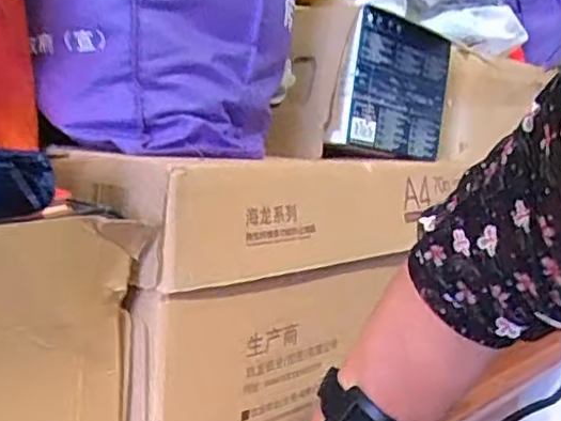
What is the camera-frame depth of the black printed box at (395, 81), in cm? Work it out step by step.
Opposite edges: (396, 13), (376, 157)
Physical size across the line of sight ≈ 15.4 cm
Apparent size = √((396 − 376)² + (157 − 13)²) = 145 px
Focal length ≈ 670 px
Distance from the camera = focal length × physical size ÷ apparent size = 670 × 15.4 ÷ 145 = 71.2 cm
